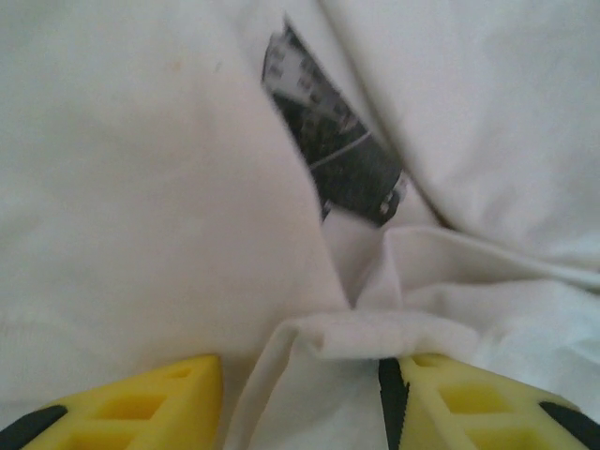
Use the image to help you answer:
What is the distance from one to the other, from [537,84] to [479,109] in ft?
0.125

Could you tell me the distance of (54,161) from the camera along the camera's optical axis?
106 mm

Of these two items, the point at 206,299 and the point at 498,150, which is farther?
the point at 498,150

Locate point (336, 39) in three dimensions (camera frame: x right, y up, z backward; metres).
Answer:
(0.015, 0.067, -0.133)

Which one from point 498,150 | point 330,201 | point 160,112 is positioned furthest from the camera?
point 498,150

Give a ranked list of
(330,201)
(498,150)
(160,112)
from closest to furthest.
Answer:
(160,112) < (330,201) < (498,150)

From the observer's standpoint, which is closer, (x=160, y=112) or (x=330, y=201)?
(x=160, y=112)

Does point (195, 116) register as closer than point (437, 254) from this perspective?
Yes

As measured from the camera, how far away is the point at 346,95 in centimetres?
13.3

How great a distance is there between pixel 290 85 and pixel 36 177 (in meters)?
0.082

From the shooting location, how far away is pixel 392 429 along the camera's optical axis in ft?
0.272

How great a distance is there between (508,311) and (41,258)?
0.151 metres

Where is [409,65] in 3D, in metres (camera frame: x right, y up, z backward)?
(0.044, 0.062, -0.141)

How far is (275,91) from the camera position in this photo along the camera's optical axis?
0.120m

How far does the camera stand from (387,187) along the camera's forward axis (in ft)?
0.434

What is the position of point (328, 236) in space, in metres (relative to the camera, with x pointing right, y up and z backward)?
(0.012, -0.004, -0.128)

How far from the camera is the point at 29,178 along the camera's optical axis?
0.343 ft

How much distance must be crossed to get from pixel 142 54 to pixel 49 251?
0.064 meters

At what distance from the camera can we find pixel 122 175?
0.358ft

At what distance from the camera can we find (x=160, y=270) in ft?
0.366

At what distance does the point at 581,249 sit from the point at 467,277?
0.172 feet

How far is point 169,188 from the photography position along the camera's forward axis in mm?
112

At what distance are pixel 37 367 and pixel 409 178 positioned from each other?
13.6cm
